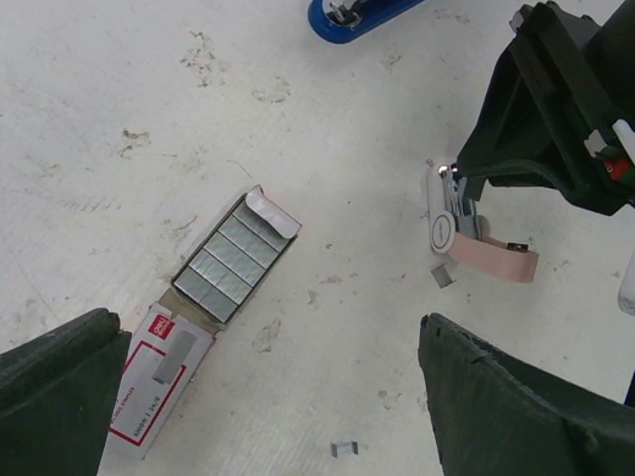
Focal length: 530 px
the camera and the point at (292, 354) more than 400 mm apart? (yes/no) no
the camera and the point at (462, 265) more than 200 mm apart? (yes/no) yes
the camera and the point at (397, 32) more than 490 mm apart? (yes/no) no
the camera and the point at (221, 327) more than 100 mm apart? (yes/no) yes
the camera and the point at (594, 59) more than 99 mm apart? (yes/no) yes
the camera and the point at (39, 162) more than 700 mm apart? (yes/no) no
